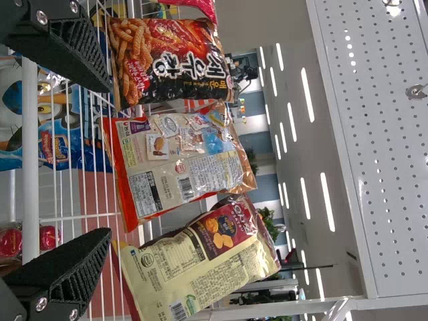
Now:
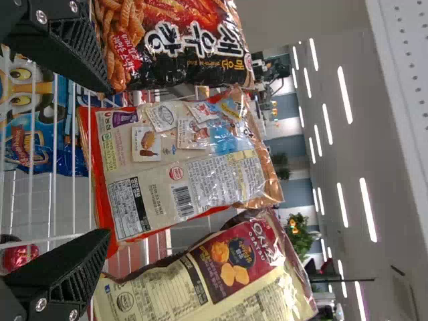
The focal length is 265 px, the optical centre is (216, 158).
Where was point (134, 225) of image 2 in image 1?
[150, 206]
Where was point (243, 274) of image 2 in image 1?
[229, 240]
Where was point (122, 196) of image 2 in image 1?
[140, 185]
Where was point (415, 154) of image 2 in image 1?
[345, 153]
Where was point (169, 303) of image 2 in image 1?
[179, 260]
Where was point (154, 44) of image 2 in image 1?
[160, 69]
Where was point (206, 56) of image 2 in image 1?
[199, 78]
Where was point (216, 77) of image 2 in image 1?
[205, 94]
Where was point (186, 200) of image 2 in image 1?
[188, 187]
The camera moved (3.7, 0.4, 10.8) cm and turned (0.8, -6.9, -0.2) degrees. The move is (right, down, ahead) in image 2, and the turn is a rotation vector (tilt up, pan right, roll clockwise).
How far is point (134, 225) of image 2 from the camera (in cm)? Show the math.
Same point in image 1: (150, 206)
Lens distortion: small
With the camera's turn undone = (150, 206) rotated by (-0.8, 6.9, 0.2) degrees = (183, 209)
Shift in x = 183 - 134 = 49 px
Pixels from centre = 183 - 216 = -33 px
Depth = (focal length * move right - pixels from centre * move ahead) / shift = (265 * 3.7 - (-33) * 10.8) / 49 = (980.5 - (-356.4)) / 49 = 1336.9 / 49 = 27.3 cm
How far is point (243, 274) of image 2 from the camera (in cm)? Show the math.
Same point in image 1: (229, 240)
Lens distortion: small
With the camera's turn undone = (229, 240) rotated by (-0.8, 6.9, 0.2) degrees = (261, 245)
Shift in y = 245 - 274 = -29 px
Pixels from centre = 245 - 158 = 87 px
Depth = (focal length * move down - pixels from centre * move ahead) / shift = (265 * 0.4 - 87 * 10.8) / (-29) = (106 - 939.6) / (-29) = -833.6 / (-29) = 28.7 cm
